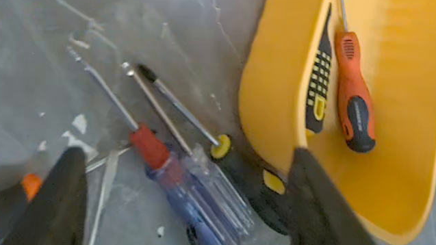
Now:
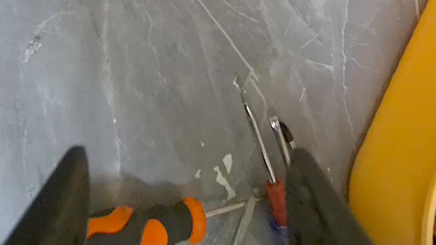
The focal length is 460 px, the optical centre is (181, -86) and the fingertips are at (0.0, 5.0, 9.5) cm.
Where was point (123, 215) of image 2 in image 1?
out of view
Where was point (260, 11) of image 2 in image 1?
out of view
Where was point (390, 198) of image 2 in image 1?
[272, 103]
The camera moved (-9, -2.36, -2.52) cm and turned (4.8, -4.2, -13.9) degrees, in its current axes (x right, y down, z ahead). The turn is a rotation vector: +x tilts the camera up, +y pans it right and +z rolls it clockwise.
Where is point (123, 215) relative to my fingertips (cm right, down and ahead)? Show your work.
Match in image 1: out of view, so can't triangulate
Depth by eye ~ 21.0 cm
Right of the camera ~ -2.7 cm
Down from the camera ~ 12.9 cm
From the fingertips = (right, down, depth) - fingertips = (-2.7, 12.9, 21.0) - (0.0, 5.0, 9.5) = (-2.7, 7.9, 11.5) cm
Between the fingers? no
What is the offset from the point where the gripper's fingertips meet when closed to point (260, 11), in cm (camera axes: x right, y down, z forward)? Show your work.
Match in image 1: out of view, so can't triangulate
Depth by eye ~ 29.1 cm
Right of the camera ~ 5.0 cm
Down from the camera ~ 5.8 cm
From the fingertips = (right, down, depth) - fingertips = (5.0, 5.8, 29.1) - (0.0, 5.0, 9.5) = (5.0, 0.8, 19.6) cm
Between the fingers? no
